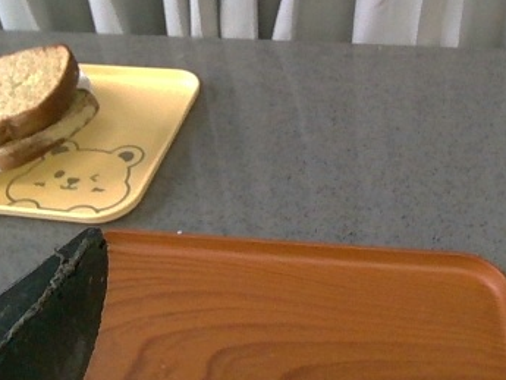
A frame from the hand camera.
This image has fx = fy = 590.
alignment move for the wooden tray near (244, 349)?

Left: 4.2 centimetres, down: 22.7 centimetres

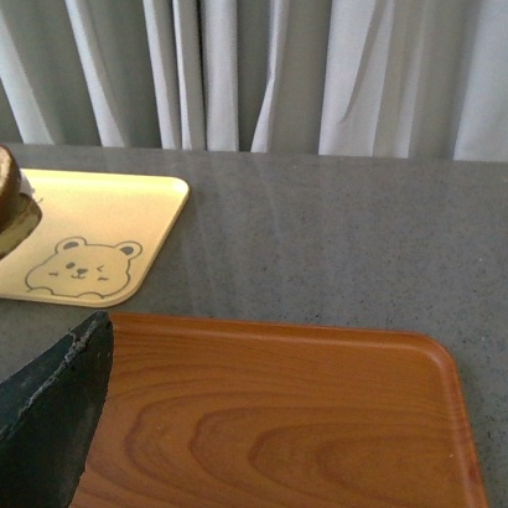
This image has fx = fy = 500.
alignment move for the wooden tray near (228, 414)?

Left: 4.2 centimetres, down: 22.6 centimetres

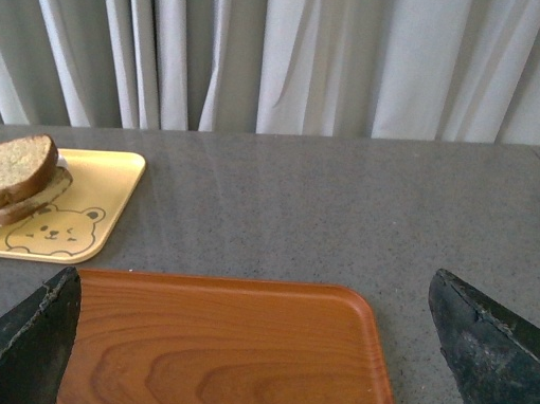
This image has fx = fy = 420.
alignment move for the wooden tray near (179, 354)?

Left: 4.2 centimetres, down: 22.7 centimetres

